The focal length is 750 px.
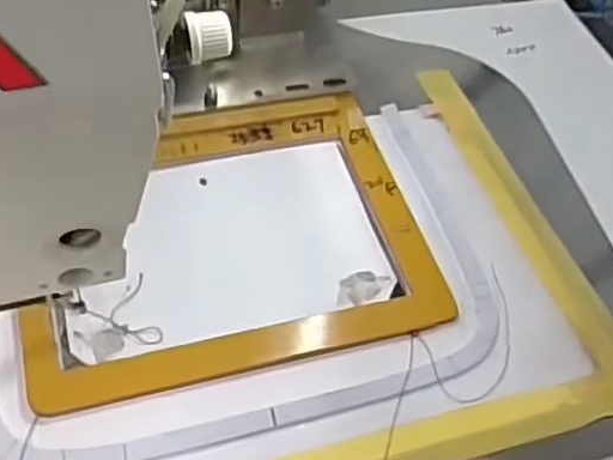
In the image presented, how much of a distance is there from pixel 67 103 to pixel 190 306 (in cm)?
19.3

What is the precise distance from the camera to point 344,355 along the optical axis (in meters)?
0.37

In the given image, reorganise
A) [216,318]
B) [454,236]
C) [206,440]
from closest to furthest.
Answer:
[206,440] → [216,318] → [454,236]

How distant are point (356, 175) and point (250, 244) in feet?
0.26

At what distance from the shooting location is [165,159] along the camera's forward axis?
0.43 metres

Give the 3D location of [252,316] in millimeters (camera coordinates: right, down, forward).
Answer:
(-28, 45, 385)

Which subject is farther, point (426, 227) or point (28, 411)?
point (426, 227)

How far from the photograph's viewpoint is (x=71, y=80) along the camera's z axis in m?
0.20

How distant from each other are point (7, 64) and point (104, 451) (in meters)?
0.20

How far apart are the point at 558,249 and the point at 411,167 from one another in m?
0.10

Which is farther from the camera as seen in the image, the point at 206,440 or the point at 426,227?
the point at 426,227

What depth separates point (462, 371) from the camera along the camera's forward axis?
0.37 meters

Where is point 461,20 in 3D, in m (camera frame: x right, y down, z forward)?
(0.113, -0.152, 0.548)

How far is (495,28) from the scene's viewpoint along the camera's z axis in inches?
21.38

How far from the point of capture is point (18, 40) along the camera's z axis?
189mm

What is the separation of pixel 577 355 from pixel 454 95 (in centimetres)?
19.2

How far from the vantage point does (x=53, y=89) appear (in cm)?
20.2

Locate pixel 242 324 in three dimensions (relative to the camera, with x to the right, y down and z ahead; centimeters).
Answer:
(-3.3, 4.8, 38.2)

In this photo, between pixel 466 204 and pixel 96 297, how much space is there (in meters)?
0.21

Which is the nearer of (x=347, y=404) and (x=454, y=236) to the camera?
(x=347, y=404)

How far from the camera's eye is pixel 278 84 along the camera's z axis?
465 millimetres

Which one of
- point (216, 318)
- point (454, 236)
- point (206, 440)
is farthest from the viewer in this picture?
point (454, 236)

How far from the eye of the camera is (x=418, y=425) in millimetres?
351
